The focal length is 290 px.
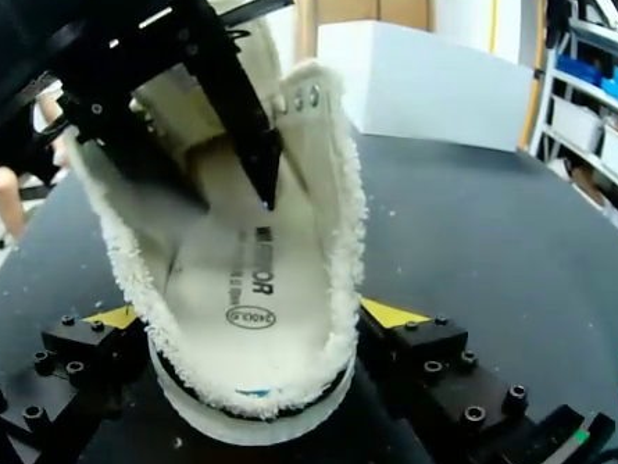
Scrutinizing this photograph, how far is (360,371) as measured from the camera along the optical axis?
11.7 centimetres

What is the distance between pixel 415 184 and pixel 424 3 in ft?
5.250

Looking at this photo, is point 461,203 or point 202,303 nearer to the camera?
point 202,303

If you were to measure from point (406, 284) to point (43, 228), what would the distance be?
0.252m

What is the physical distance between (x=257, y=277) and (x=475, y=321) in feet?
0.396

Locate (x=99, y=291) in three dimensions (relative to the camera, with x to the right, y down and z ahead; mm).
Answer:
(-109, 35, 126)

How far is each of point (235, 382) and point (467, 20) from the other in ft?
5.694

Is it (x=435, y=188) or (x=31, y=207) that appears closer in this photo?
(x=435, y=188)

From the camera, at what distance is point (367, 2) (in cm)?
111.8

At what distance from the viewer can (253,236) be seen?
13.6 centimetres

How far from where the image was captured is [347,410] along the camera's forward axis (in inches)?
3.98

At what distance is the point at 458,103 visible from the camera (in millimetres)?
338

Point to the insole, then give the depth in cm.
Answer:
[257, 274], 11.8 cm

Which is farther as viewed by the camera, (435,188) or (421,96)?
(421,96)

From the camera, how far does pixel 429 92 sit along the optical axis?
327mm

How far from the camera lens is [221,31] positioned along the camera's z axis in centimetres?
8.7

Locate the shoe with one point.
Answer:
(320, 220)

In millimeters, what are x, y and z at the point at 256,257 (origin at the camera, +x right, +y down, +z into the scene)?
(-23, 11, 126)

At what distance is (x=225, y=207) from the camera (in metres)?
0.145
